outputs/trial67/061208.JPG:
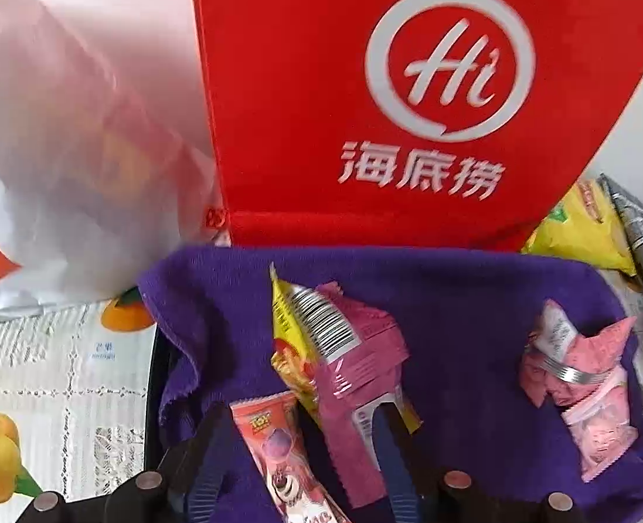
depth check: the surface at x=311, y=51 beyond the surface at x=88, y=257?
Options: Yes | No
No
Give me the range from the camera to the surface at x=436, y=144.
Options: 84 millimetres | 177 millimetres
177 millimetres
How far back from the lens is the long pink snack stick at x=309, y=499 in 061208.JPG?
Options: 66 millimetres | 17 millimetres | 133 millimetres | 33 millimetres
133 millimetres
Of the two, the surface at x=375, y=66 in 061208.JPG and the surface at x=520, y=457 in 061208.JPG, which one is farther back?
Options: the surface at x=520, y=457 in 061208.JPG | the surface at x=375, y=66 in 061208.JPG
the surface at x=520, y=457 in 061208.JPG
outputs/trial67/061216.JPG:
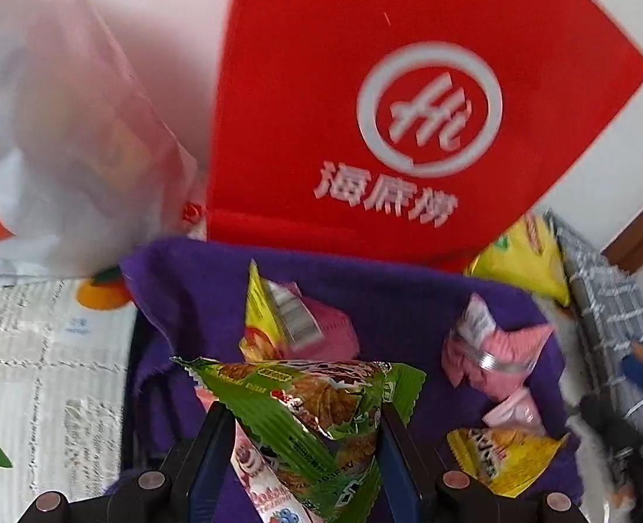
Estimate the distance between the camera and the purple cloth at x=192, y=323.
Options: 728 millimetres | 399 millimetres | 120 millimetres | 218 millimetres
218 millimetres
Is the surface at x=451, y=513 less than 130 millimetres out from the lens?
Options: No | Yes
Yes
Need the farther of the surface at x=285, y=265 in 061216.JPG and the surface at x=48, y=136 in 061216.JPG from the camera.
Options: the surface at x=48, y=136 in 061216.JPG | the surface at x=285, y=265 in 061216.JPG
the surface at x=285, y=265 in 061216.JPG
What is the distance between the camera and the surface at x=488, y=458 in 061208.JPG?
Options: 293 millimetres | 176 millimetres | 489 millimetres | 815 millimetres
176 millimetres
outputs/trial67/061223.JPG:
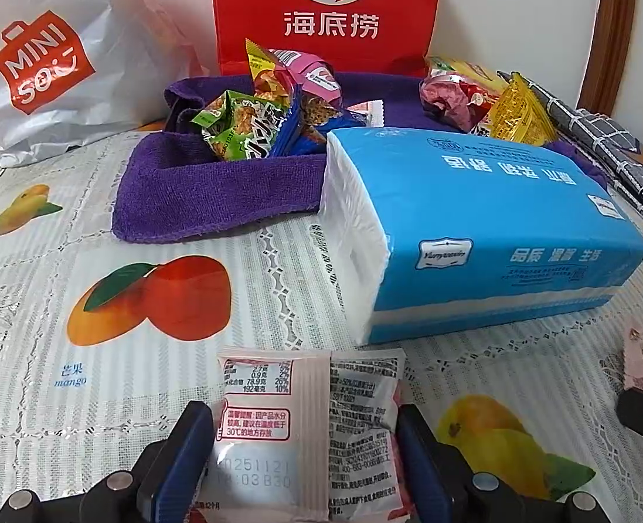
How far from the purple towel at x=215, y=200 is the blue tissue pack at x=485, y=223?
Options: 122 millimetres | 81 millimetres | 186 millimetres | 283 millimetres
122 millimetres
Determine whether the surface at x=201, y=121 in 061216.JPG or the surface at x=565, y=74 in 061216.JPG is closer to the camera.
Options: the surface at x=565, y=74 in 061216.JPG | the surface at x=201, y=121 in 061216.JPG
the surface at x=565, y=74 in 061216.JPG
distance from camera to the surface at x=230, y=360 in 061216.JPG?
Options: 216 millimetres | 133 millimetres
216 millimetres
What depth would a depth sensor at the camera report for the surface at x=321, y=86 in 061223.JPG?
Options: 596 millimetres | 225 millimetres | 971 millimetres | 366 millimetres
225 millimetres
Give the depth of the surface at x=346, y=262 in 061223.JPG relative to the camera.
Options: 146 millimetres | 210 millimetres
146 millimetres
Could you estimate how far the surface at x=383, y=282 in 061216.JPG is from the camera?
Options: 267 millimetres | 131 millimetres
267 millimetres
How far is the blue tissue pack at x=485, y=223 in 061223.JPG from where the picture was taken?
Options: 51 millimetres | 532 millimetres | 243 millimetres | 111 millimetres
111 millimetres
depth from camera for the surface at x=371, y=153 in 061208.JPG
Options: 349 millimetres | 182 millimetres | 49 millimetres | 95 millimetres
182 millimetres
